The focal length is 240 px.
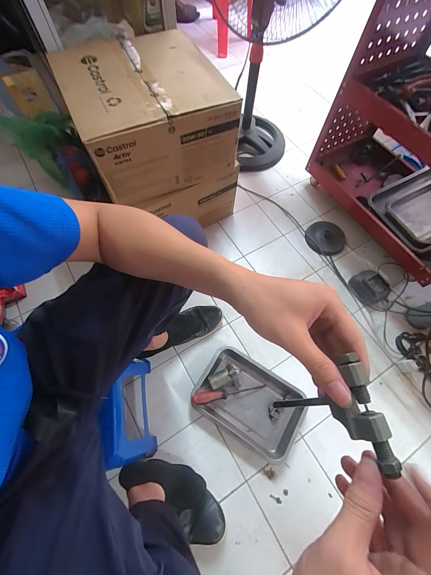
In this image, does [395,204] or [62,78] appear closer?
[62,78]

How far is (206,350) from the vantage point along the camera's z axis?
0.809 metres

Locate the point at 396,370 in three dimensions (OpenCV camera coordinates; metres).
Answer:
(0.586, 0.267, 0.787)

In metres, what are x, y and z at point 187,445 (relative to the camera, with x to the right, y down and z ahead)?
(-0.079, 0.454, 0.698)

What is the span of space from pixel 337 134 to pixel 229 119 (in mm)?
565

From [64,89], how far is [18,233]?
0.558 meters

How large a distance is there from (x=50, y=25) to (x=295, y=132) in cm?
104.7

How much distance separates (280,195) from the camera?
1062mm

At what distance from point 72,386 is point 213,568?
0.611 m

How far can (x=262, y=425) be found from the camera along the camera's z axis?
0.720 metres

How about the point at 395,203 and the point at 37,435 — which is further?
the point at 395,203

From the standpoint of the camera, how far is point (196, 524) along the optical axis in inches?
23.44

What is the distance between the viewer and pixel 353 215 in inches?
39.35

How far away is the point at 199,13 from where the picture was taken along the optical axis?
4.287 ft

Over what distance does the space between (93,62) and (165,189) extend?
1.084 ft

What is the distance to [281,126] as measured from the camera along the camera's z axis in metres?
1.313

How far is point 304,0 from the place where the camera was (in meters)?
0.725

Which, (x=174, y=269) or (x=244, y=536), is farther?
(x=244, y=536)

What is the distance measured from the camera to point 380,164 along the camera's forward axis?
1.001 m

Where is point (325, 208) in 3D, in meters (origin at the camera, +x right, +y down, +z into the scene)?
(0.475, -0.341, 1.055)

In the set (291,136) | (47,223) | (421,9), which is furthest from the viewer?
(291,136)

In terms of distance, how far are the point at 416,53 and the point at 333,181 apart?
0.410 metres

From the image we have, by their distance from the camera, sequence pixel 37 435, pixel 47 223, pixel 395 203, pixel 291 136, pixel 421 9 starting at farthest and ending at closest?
pixel 291 136
pixel 395 203
pixel 421 9
pixel 37 435
pixel 47 223
